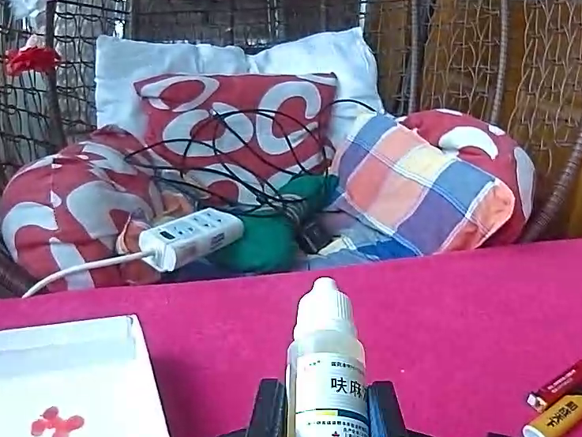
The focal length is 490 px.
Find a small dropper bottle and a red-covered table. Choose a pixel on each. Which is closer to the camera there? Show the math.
Small dropper bottle: at (327, 397), depth ≈ 10.7 cm
Red-covered table: at (487, 318), depth ≈ 46.1 cm
Compare the depths: 10.7 < 46.1
Closer to the camera: small dropper bottle
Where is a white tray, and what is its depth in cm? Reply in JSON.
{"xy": [13, 349], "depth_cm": 32.7}
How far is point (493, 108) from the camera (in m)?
0.79
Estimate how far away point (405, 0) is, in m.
0.90
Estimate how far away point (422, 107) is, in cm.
93.1
